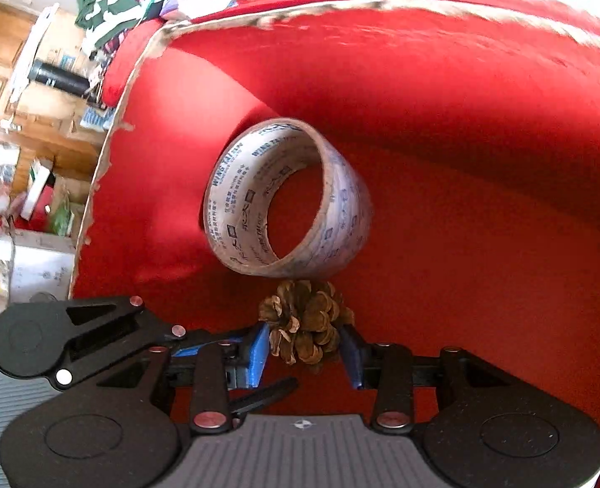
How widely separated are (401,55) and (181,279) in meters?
0.163

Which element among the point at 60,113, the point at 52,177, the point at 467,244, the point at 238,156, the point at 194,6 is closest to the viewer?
the point at 467,244

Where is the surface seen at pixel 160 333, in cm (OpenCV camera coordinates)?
(-6.5, 4.1, 13.0)

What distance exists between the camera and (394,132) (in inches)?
5.66

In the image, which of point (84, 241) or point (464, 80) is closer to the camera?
point (464, 80)

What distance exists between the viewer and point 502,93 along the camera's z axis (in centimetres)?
6.7

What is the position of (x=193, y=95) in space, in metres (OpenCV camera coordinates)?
(-0.054, -0.075, 0.138)

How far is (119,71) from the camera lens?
14.14 inches

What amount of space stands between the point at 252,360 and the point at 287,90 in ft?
0.398

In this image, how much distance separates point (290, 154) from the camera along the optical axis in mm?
189

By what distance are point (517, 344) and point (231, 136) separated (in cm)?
19.7

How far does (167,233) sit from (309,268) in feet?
0.259

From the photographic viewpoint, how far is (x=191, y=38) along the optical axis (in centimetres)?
10.2

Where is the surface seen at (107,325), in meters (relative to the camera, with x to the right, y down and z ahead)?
(-0.089, 0.037, 0.119)

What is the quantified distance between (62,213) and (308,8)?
1874 millimetres

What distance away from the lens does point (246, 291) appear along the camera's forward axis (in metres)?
0.217

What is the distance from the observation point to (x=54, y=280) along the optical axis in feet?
4.223

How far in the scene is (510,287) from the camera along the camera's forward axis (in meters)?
0.136

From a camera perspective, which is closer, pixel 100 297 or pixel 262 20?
pixel 262 20

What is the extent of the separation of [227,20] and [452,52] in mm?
71

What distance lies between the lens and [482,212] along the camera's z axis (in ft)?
0.485

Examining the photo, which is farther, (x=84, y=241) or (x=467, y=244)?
(x=467, y=244)

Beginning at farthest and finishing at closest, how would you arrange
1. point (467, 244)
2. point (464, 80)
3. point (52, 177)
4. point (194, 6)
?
point (52, 177) → point (194, 6) → point (467, 244) → point (464, 80)
